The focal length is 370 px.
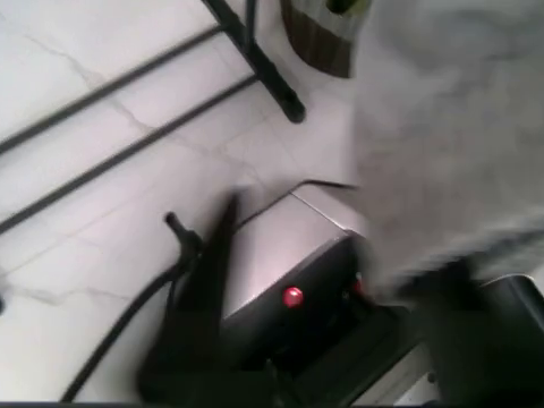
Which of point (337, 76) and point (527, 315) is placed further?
point (337, 76)

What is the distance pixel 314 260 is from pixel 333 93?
48.3cm

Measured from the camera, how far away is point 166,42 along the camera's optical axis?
836 mm

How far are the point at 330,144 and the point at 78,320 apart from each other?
0.634 meters

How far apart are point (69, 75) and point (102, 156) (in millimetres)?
201

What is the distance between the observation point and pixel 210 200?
2.573ft

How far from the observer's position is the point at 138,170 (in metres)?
0.778

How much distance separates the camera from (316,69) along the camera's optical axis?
85.7 cm

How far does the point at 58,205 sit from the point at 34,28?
1.326 ft

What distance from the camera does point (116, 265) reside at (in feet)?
2.437

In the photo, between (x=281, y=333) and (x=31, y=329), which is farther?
(x=31, y=329)

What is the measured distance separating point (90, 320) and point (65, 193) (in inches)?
10.17

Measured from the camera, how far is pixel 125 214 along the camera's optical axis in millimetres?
760

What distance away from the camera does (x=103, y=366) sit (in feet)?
2.335

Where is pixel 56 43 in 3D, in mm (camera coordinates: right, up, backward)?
(-473, 353, -817)

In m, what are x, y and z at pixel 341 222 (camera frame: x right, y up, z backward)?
(0.102, -0.027, -0.529)

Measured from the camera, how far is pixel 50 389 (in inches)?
27.41

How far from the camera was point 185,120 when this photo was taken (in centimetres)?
80.1

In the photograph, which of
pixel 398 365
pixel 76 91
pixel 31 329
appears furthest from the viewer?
pixel 76 91

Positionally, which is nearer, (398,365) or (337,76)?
(398,365)

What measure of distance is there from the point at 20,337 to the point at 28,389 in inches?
3.82

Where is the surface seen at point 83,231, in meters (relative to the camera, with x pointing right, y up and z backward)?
(-0.378, -0.056, -0.748)

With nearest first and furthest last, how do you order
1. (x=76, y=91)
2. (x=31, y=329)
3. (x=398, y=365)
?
1. (x=398, y=365)
2. (x=31, y=329)
3. (x=76, y=91)
